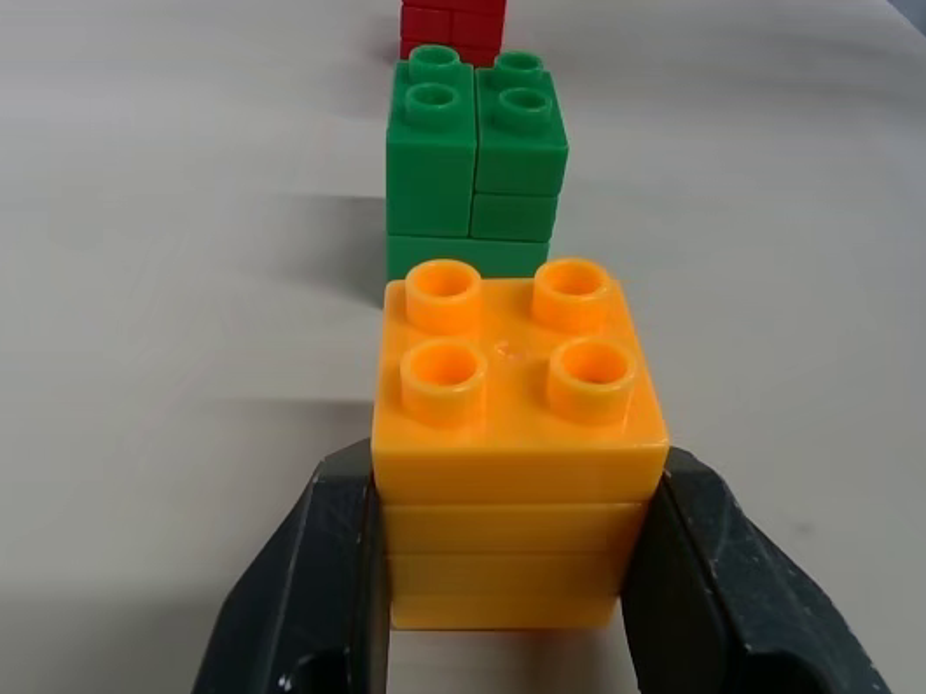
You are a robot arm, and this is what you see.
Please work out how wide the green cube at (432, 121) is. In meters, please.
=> Around 0.015 m, I'd say.
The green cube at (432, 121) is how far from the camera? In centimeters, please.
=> Maybe 11.7 cm.
